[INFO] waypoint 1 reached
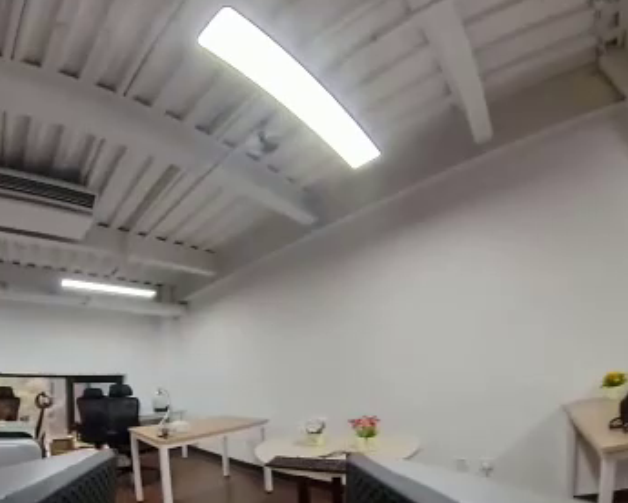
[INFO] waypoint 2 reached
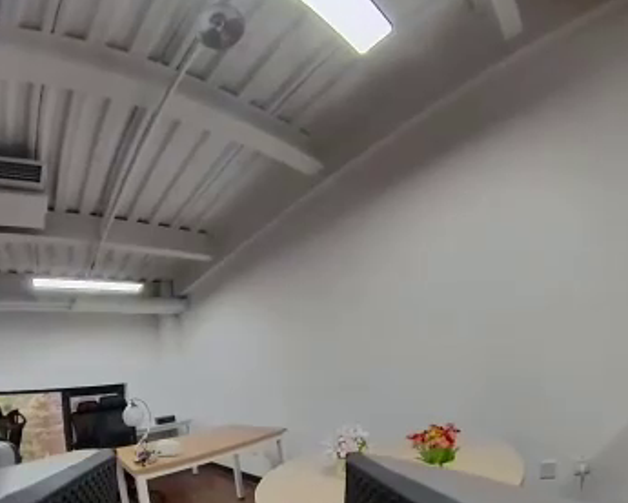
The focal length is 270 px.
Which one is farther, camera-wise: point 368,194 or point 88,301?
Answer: Point 88,301
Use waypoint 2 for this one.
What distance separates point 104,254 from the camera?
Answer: About 291 centimetres
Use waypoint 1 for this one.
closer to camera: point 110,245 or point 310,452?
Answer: Point 310,452
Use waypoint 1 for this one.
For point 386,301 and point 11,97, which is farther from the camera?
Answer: Point 386,301
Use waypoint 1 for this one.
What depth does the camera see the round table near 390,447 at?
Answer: About 130 centimetres
